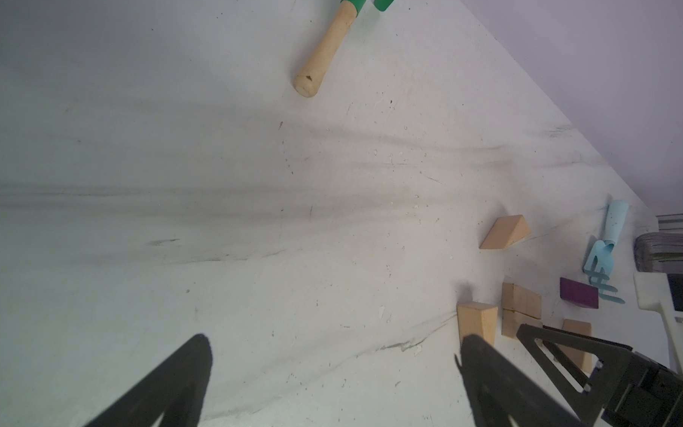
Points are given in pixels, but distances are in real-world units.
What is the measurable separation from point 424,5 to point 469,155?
18.9cm

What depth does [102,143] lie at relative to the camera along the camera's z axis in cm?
15.6

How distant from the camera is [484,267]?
31.0 centimetres

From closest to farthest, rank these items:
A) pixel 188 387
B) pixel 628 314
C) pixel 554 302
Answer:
pixel 188 387 < pixel 554 302 < pixel 628 314

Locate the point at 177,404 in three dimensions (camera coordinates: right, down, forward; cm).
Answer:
(-5.1, 5.5, 8.0)

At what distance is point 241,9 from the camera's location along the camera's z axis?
0.207m

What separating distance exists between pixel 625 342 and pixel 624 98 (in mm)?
402

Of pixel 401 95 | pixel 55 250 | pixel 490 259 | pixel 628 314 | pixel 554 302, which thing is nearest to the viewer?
pixel 55 250

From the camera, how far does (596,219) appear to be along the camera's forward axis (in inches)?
18.72

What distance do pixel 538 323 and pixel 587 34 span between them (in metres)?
0.406

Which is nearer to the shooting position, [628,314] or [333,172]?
[333,172]

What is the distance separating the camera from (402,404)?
23.3 centimetres

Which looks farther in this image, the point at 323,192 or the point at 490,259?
the point at 490,259

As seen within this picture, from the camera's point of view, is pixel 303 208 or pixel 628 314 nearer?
pixel 303 208

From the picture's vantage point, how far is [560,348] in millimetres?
310

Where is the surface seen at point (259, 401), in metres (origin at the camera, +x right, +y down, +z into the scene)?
(-0.057, 0.123, 0.181)

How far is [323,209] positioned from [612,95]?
0.574 m

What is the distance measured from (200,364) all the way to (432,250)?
23.4cm

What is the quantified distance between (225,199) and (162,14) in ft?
0.439

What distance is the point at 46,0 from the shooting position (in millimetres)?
150

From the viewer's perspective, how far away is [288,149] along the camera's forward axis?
0.696ft

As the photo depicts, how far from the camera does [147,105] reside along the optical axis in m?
0.169

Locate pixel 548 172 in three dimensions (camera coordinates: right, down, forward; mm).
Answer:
(334, -63, 413)
